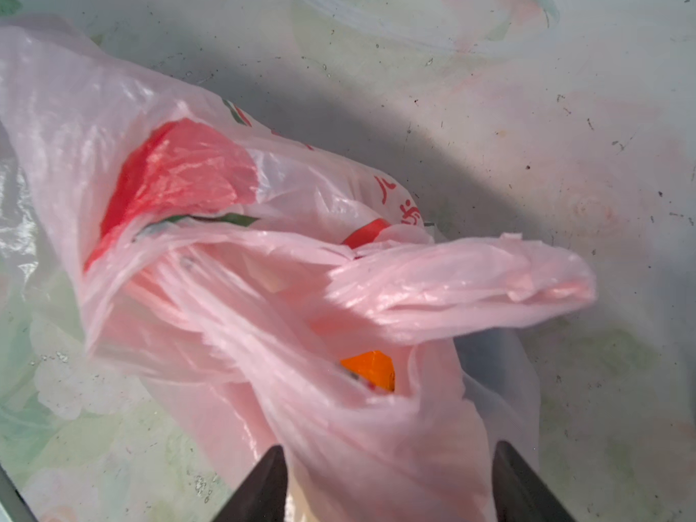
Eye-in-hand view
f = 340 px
### From where the camera is, is pixel (346, 10) the more distant one compared to pixel (590, 354)?
Yes.

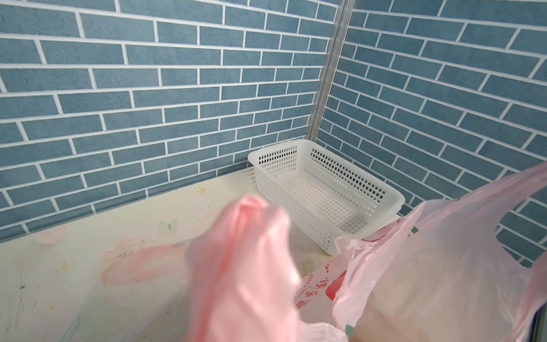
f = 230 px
### From where the camera is, is pixel (58, 271) the more distant one compared to pixel (405, 153)?
No.

